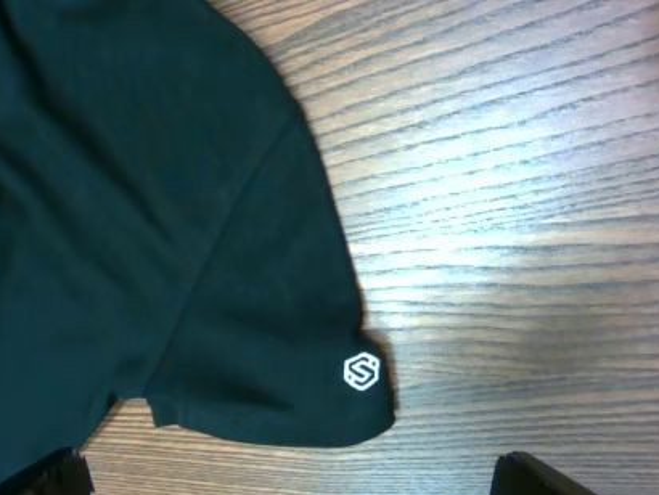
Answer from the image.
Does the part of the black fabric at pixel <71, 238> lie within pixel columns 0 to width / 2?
Yes
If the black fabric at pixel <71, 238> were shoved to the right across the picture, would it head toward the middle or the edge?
The middle
